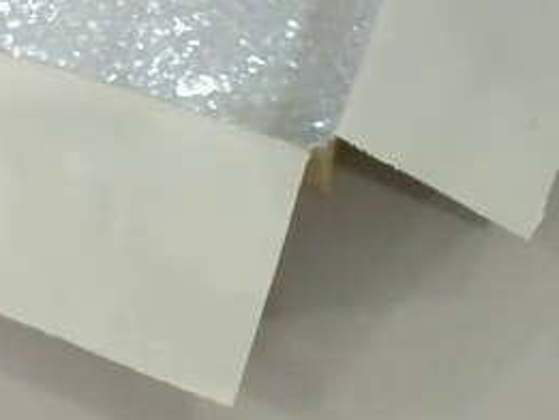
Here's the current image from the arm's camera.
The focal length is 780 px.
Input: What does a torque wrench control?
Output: How tightly a bolt is turned
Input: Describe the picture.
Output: An open box with pale flaps and shiny, clear plastic wrap inside sits on a plain grey surface.
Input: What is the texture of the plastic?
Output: Bumpy and glossy
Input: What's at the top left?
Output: It's shiny, crinkled plastic that looks like bubble wrap.
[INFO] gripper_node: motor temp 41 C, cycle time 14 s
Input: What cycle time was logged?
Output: 14 s
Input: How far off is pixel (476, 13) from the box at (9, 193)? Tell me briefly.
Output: Around 225 millimeters, point to point.
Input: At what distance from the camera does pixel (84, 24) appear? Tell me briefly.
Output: Roughly 423 millimeters from the viewpoint.
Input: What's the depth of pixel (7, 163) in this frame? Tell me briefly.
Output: Looks like 342 millimeters.
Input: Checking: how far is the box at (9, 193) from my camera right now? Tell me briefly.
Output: 346 millimeters.
